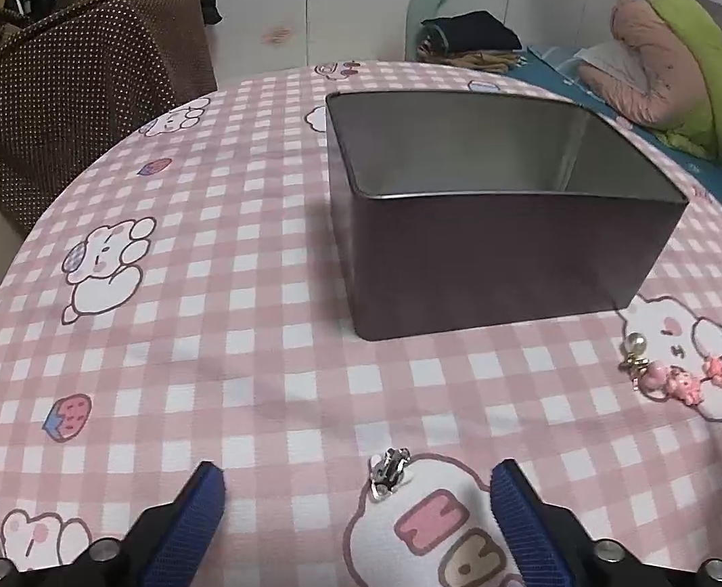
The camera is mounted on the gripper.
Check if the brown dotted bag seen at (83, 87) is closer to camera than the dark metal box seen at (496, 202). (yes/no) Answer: No
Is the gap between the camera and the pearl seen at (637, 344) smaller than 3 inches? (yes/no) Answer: No
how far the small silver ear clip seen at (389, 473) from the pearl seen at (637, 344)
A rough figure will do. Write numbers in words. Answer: Five inches
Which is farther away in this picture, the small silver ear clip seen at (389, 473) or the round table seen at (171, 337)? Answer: The round table
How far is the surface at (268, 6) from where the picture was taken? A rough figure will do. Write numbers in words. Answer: Forty-eight inches
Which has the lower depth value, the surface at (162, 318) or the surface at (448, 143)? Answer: The surface at (162, 318)
